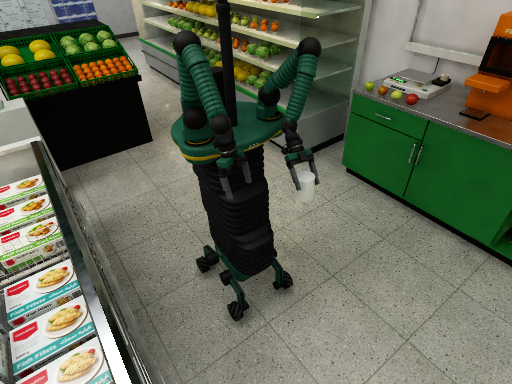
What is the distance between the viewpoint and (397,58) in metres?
3.033

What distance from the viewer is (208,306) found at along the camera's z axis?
214.1 cm

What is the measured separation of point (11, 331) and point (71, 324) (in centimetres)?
23.8

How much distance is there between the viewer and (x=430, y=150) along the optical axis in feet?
7.864

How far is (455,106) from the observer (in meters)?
2.398

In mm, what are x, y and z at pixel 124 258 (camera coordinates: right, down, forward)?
(-1035, 523, 2490)

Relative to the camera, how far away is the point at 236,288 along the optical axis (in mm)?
1967

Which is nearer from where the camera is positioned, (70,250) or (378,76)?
(70,250)

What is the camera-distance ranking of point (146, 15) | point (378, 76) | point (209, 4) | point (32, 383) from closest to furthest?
point (32, 383) < point (378, 76) < point (209, 4) < point (146, 15)

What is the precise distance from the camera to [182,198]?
120.21 inches

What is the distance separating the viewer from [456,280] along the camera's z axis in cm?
224.5

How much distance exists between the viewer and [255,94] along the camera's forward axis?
3.615 meters

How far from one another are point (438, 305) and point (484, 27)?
6.843 feet

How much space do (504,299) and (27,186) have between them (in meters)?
3.258

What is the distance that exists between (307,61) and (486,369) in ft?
6.384

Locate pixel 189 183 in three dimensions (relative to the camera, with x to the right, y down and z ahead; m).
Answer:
(-0.681, -0.087, 3.240)

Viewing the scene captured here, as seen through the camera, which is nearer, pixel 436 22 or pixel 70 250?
pixel 70 250

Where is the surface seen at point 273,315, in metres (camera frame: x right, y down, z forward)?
(0.115, 0.811, 2.077)

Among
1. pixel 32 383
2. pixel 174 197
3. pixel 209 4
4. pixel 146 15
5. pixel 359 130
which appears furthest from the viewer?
pixel 146 15

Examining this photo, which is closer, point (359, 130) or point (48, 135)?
point (359, 130)

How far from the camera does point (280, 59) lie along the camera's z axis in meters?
3.597

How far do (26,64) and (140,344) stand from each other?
298.0 centimetres

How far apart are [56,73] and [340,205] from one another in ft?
10.014
